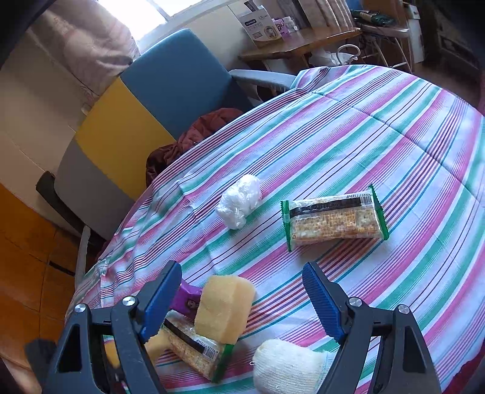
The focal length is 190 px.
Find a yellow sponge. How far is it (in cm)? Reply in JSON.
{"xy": [223, 306], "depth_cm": 14.6}
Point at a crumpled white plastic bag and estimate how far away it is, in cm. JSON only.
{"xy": [239, 205], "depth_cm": 22.8}
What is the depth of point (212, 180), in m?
0.323
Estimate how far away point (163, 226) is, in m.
0.333
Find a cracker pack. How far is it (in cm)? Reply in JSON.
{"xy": [197, 345], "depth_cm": 16.8}
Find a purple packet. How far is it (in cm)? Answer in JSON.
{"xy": [188, 298], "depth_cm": 19.9}
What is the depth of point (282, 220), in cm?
20.1
